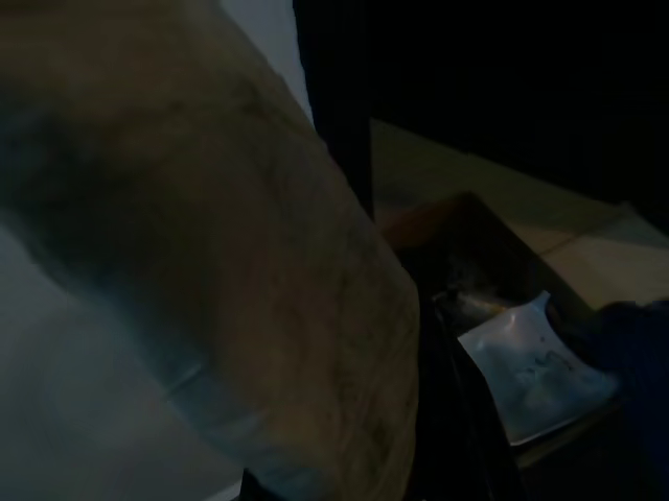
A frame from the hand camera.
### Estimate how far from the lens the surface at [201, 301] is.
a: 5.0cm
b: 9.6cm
a

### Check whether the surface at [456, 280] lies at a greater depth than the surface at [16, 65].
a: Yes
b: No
a

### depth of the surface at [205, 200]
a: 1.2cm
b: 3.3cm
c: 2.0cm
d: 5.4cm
d

